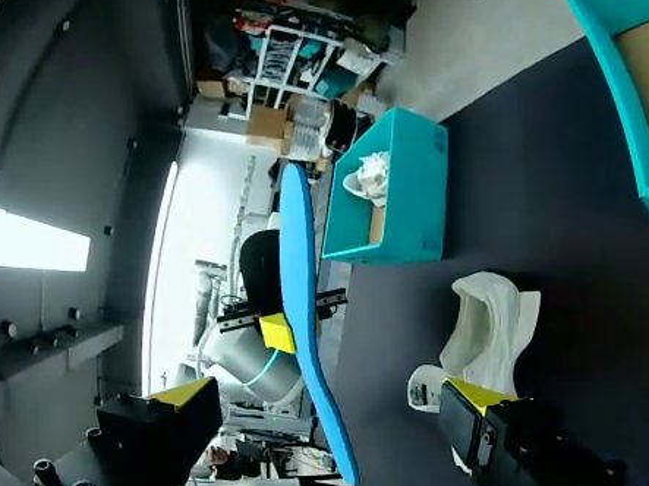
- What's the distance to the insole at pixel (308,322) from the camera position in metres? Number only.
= 0.18
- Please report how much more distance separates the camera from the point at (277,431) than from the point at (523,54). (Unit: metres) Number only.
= 0.76
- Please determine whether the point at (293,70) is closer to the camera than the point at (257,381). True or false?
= False.
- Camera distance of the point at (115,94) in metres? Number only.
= 3.12
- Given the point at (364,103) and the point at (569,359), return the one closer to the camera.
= point at (569,359)
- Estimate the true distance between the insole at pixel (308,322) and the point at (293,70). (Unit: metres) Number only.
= 4.06
